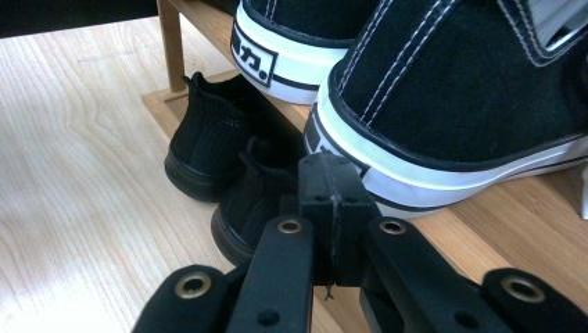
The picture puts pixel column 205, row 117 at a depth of 243 mm.
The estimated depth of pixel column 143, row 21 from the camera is 491 mm.
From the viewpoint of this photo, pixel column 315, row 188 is 88 mm away.
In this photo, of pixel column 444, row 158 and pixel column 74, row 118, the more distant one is pixel column 74, row 118.
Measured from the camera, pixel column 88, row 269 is 254 mm away.
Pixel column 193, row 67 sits 444 mm from the camera.
